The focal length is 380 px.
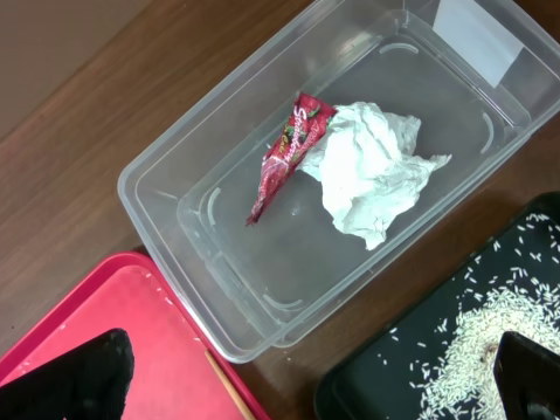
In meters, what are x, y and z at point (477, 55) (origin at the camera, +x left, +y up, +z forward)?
(-0.173, 0.135, 0.316)

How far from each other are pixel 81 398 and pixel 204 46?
0.44m

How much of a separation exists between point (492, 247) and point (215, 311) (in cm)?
24.7

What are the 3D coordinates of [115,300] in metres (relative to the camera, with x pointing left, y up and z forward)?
(0.173, -0.095, 0.417)

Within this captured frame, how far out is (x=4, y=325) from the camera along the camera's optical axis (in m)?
0.46

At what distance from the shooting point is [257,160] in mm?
399

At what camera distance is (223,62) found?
0.44m

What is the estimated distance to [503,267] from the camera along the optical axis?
32.1 cm

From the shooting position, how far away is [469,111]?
348 millimetres

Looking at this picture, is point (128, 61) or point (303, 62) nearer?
point (303, 62)

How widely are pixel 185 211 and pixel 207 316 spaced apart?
148 mm

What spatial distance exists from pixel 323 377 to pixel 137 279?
217 mm

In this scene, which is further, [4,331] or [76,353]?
[4,331]

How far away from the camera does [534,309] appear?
308 millimetres

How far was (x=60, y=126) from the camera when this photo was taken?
0.48 metres

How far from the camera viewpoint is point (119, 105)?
18.35 inches

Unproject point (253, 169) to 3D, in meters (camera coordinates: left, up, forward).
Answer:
(0.027, 0.043, 0.399)

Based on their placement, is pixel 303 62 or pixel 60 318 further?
pixel 60 318

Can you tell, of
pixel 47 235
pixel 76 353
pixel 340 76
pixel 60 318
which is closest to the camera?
pixel 76 353

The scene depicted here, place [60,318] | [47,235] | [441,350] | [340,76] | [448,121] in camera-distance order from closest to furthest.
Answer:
[441,350], [448,121], [340,76], [60,318], [47,235]

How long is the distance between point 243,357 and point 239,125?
21.2 cm

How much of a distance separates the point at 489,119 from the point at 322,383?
0.29 meters

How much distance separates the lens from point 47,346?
429 millimetres
